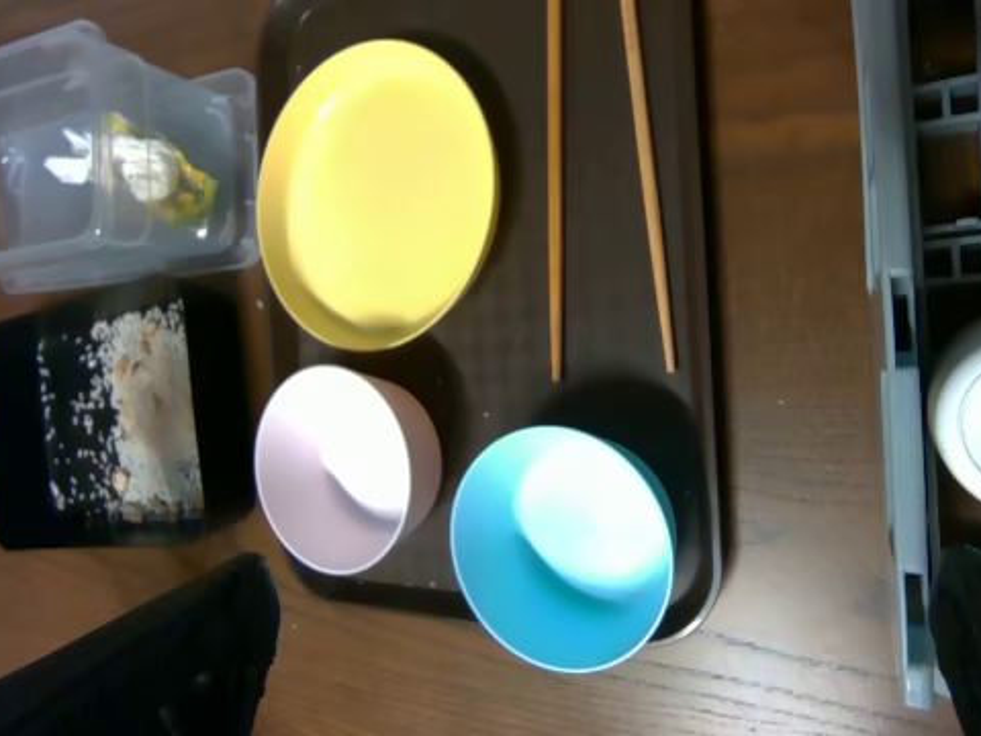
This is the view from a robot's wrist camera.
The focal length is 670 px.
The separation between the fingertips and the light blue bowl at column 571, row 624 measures 0.273 m.
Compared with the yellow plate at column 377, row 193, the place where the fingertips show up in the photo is lower.
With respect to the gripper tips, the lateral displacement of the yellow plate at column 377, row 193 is 0.135 m to the left.
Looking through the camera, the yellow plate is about 0.411 m away.
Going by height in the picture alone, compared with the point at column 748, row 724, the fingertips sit higher.
